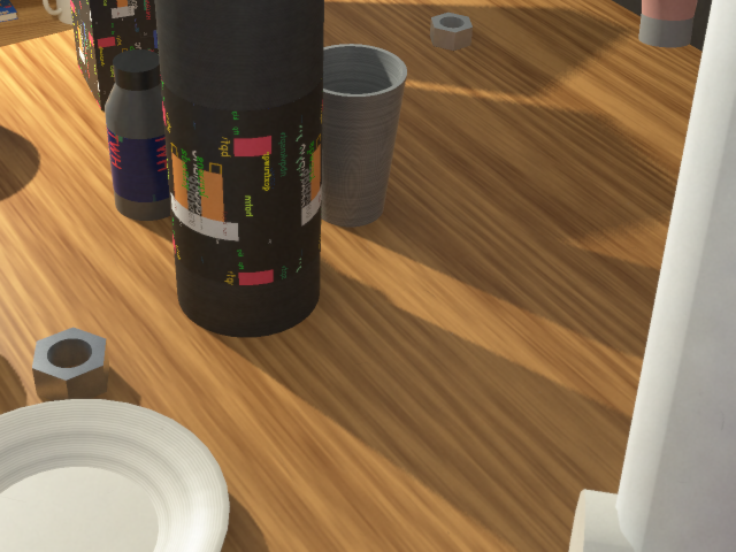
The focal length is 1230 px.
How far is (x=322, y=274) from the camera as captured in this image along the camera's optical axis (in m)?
0.782

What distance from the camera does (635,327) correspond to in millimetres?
752

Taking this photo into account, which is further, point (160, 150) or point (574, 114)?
point (574, 114)

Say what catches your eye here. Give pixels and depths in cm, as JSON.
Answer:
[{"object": "cup", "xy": [359, 130], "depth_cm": 76.8}, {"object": "nut", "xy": [68, 354], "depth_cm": 70.2}, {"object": "bottle", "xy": [138, 137], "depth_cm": 78.0}]

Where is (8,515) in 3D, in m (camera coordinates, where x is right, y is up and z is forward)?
(-0.179, -0.119, 0.614)

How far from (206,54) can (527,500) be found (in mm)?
281

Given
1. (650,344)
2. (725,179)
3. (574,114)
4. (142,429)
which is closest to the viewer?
(725,179)

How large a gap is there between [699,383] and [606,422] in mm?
325

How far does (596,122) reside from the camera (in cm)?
94.1

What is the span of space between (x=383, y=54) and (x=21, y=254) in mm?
265

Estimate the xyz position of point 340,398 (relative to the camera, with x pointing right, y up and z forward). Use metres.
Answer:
(-0.015, -0.069, 0.694)

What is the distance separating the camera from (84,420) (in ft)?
2.143

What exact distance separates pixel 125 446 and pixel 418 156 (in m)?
0.345

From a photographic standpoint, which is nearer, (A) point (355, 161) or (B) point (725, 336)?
(B) point (725, 336)

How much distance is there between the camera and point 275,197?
2.215ft

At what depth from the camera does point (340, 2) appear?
1086 mm

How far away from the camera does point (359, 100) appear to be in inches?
29.63

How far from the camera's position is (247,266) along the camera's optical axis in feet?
2.293
